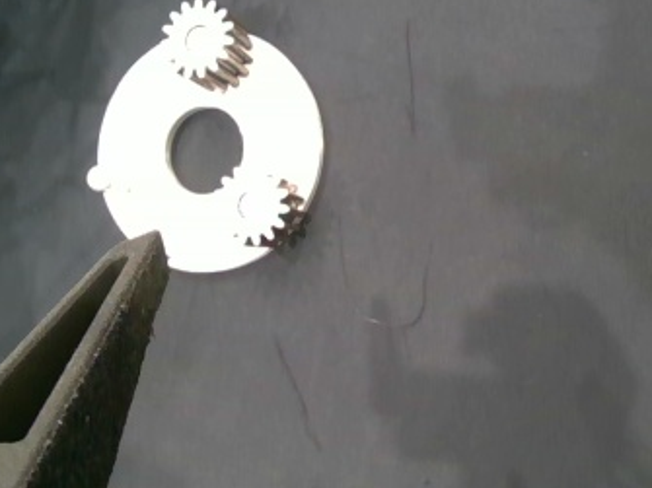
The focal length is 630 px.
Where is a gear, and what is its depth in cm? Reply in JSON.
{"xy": [207, 37], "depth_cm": 32.7}
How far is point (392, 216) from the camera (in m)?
0.34
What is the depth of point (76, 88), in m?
0.39
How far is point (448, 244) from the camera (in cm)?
32.9
